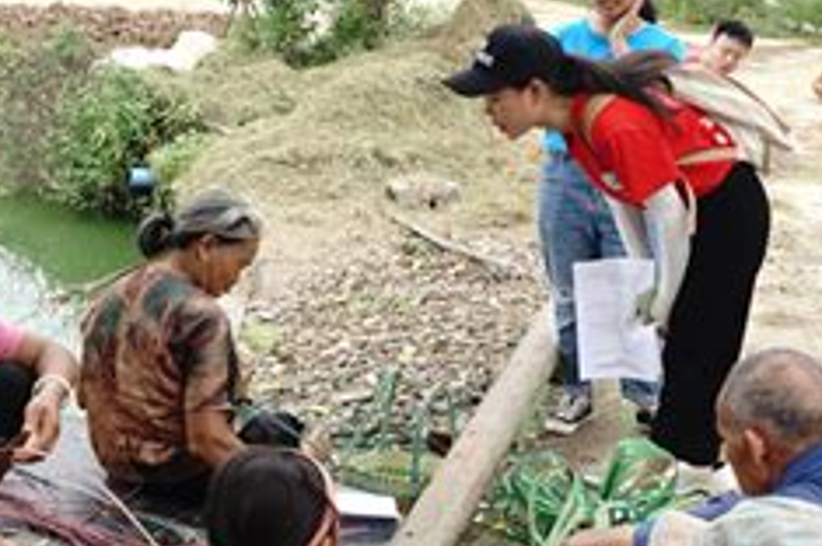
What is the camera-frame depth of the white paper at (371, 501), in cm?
393.0
